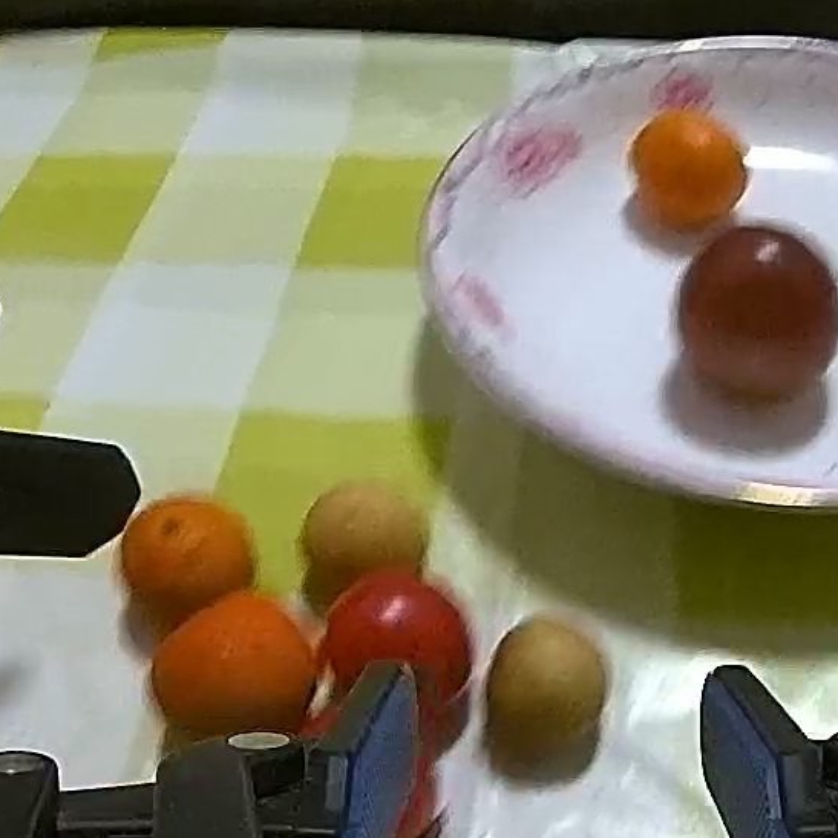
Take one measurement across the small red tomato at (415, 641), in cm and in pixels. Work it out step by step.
Actual span ≈ 2.8 cm
Endpoints: (326, 624), (470, 652)
Span in the image = √((470 − 326)² + (652 − 624)²) = 147 px
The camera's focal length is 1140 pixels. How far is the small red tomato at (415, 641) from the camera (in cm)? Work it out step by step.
Distance = focal length × actual span / span in the image = 1140 × 2.8 / 147 = 21.7 cm
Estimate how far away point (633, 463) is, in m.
0.223
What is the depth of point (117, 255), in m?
0.320
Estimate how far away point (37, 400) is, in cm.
28.1
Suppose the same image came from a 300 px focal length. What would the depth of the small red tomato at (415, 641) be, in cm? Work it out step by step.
Distance = focal length × actual span / span in the image = 300 × 2.8 / 147 = 5.7 cm
